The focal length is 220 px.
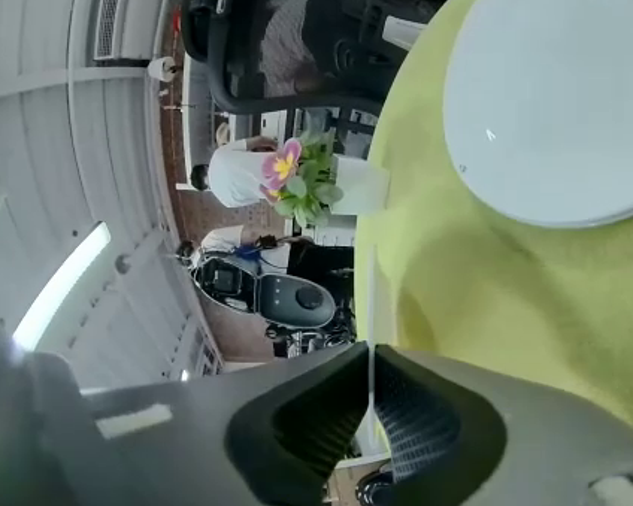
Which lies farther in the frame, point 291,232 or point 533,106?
point 291,232

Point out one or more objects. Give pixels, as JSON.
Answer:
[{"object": "black office chair", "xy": [299, 11]}, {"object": "smaller plate", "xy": [590, 72]}]

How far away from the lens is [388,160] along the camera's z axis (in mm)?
257

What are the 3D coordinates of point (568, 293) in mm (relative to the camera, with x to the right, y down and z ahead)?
(97, 19, 55)

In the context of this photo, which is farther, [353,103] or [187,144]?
[187,144]

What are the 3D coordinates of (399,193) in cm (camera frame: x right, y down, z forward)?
(8.7, -6.5, 22.6)

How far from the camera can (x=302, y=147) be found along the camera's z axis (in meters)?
0.223

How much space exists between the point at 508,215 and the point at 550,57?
7.5 cm

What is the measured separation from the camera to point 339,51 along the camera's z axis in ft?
1.453

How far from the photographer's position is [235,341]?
465.9cm

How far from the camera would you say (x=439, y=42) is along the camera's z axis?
134mm

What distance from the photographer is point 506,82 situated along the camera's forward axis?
68 millimetres

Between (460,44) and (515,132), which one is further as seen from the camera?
(460,44)

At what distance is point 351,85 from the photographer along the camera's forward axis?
1.648 ft

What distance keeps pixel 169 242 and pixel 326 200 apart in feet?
11.768

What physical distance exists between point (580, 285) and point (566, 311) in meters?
0.012

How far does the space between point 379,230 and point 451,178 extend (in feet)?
0.509

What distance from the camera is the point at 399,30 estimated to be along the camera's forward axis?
1.155 feet
